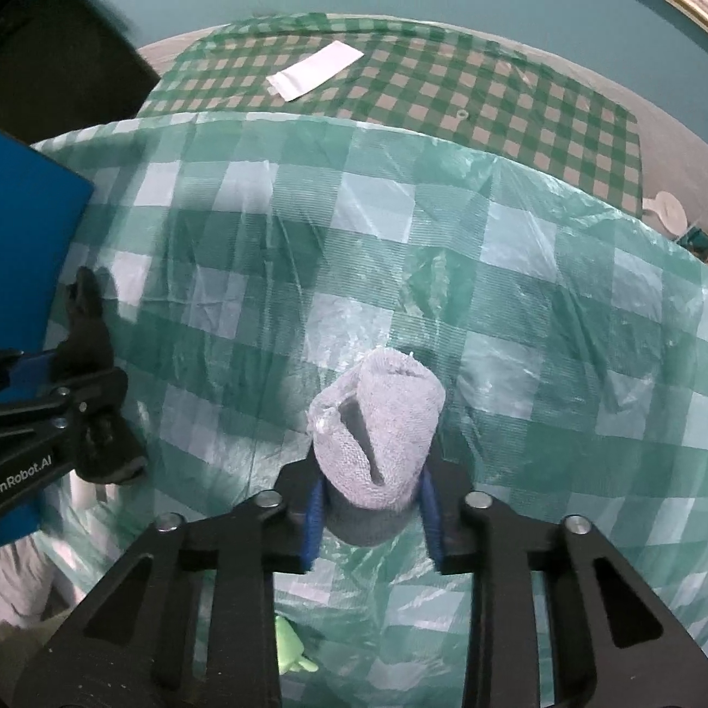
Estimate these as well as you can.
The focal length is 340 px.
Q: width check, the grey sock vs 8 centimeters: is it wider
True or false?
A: false
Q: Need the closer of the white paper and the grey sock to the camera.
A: the grey sock
